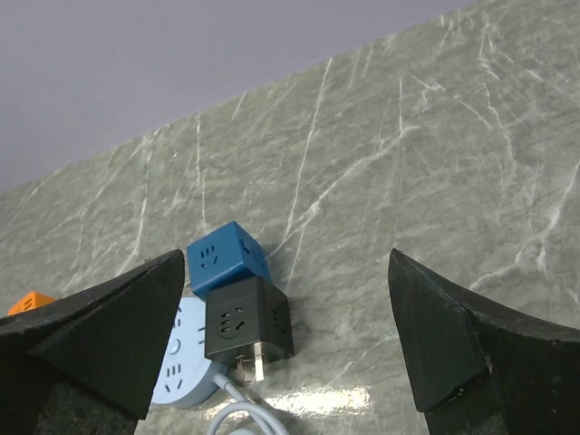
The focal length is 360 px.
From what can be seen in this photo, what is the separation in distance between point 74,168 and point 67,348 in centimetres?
74.5

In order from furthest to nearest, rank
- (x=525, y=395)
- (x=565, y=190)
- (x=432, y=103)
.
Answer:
(x=432, y=103)
(x=565, y=190)
(x=525, y=395)

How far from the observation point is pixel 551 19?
0.407 m

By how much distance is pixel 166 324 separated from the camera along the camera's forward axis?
131 millimetres

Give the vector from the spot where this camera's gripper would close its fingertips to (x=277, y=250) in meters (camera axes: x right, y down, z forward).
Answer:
(-0.015, 0.020, 0.242)

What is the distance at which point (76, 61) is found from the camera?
54.6 centimetres

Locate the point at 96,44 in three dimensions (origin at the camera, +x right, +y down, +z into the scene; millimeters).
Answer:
(-299, -255, 526)

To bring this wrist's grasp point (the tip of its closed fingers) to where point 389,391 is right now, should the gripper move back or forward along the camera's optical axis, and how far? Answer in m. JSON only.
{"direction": "forward", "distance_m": 0.126}

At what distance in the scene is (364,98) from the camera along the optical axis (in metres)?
0.464

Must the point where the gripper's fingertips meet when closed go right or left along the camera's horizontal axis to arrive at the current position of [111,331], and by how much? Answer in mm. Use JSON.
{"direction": "left", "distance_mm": 44}

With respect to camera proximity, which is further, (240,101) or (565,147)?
(240,101)

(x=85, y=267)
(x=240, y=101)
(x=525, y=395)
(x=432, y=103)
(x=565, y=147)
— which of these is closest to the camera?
(x=525, y=395)

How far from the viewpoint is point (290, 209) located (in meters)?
0.415

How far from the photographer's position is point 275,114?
0.524 meters

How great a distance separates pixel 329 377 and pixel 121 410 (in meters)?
0.228

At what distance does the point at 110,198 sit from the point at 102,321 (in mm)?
564

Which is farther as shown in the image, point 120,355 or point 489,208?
point 489,208

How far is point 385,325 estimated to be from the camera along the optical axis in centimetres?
30.3

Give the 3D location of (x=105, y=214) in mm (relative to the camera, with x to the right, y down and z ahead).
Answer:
(-307, -2, 570)

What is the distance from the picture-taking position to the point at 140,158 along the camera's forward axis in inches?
24.20

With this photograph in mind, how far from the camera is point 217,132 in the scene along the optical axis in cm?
56.1

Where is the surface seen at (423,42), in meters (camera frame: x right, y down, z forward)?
(0.171, -0.233, 0.475)

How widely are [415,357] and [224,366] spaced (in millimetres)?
257

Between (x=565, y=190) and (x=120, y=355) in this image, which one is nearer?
(x=120, y=355)

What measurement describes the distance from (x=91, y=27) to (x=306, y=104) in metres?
0.327

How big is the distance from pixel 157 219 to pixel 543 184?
46.2 centimetres

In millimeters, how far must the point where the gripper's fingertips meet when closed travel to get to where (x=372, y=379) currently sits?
189
